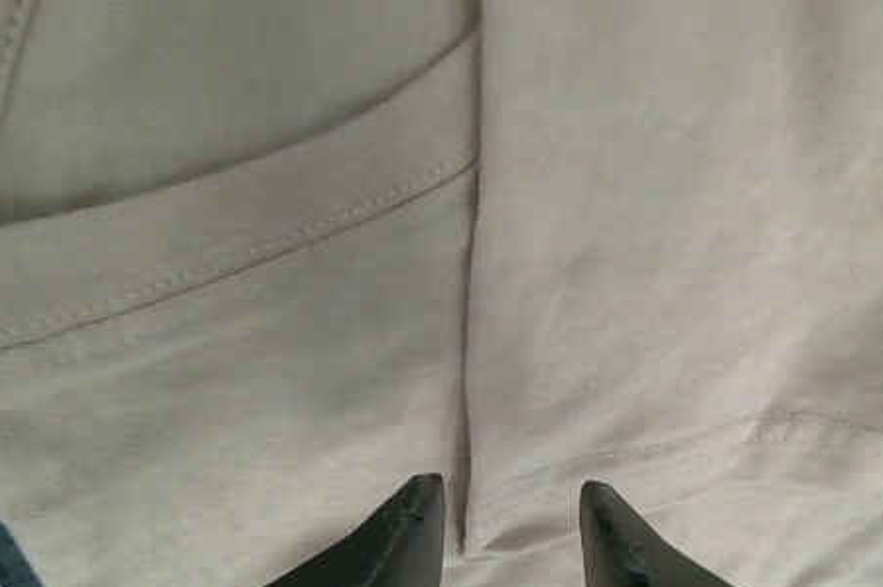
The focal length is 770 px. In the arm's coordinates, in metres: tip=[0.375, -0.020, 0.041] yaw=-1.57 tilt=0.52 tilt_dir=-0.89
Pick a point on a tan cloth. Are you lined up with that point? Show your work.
Tan cloth: at (809, 201)
Going straight down, the gripper lands at: (463, 430)
Offset right in the picture ≈ 0.086 m
Offset up in the picture ≈ 0.043 m
Picture right, in the arm's axes = (cos(yaw), sin(yaw)) = (cos(-1.57), sin(-1.57)) = (0.001, -1.000)
Picture up, in the arm's axes = (-sin(yaw), cos(yaw)) = (1.000, 0.001)
Move = offset right × picture right + offset up × picture up = 0.086 × (0.001, -1.000) + 0.043 × (1.000, 0.001) = (0.043, -0.086) m
Goal = tip + move = (0.375, -0.020) + (0.043, -0.086) = (0.418, -0.106) m
Distance to move = √(0.043² + (-0.086)²) = 0.096 m
Lined up (within 0.02 m)? 0.096 ≥ 0.02, so no
